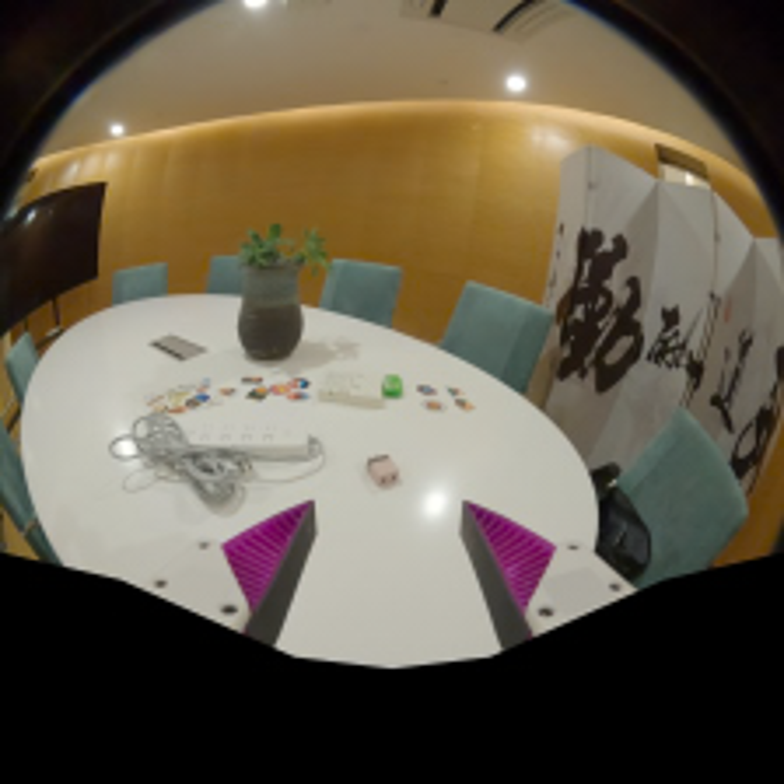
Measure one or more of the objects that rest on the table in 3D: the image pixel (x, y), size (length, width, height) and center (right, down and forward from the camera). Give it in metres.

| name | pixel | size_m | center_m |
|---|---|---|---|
| pink charger | [383, 470] | [0.046, 0.036, 0.023] | [-0.018, 0.135, 0.502] |

